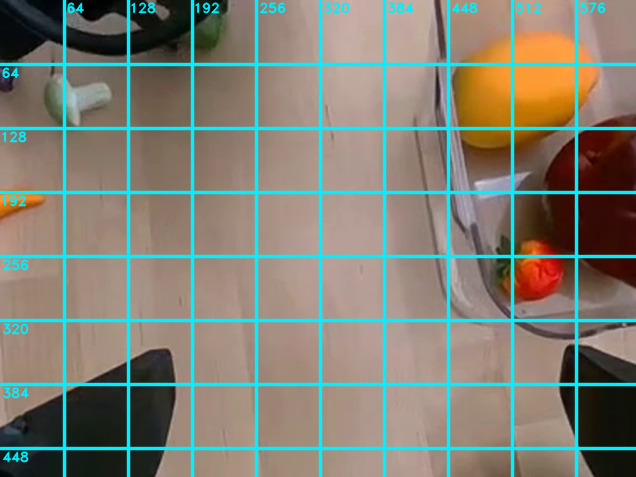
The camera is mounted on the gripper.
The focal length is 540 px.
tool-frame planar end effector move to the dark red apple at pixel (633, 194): right: 5.3 inches, up: 0.4 inches
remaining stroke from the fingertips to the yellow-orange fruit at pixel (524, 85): 7.4 inches
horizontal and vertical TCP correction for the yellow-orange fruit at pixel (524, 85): right: 3.8 inches, up: 2.2 inches
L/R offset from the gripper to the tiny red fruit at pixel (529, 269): right: 4.1 inches
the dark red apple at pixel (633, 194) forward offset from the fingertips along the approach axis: 5.6 inches
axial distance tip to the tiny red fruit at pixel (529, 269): 6.7 inches
